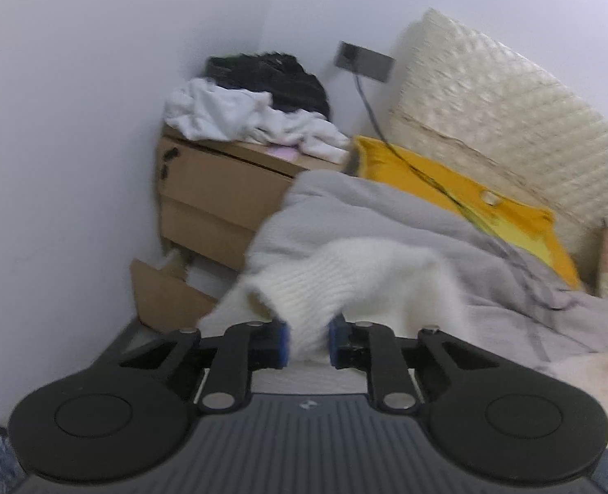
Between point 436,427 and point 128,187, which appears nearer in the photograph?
point 436,427

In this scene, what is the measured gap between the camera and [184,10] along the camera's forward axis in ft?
1.61

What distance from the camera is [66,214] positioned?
0.46 metres

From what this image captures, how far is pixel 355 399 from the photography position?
61 millimetres

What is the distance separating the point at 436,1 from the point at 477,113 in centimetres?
38.1

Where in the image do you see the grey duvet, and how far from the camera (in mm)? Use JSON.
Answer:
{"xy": [392, 227], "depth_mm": 414}

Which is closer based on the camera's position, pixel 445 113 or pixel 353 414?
pixel 353 414

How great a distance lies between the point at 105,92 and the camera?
0.43 m

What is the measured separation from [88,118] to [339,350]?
0.59 meters

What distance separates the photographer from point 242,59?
1.993 feet

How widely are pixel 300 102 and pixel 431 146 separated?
1.270ft

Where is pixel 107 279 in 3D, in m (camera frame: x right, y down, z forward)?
(-0.494, 0.085, 0.648)

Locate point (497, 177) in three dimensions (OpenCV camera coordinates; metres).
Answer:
(0.578, -0.204, 0.757)

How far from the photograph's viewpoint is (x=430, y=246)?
1.334 feet

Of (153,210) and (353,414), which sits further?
(153,210)

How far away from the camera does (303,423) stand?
0.179 ft

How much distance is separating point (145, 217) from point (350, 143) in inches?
21.68

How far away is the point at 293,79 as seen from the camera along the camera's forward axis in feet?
2.34
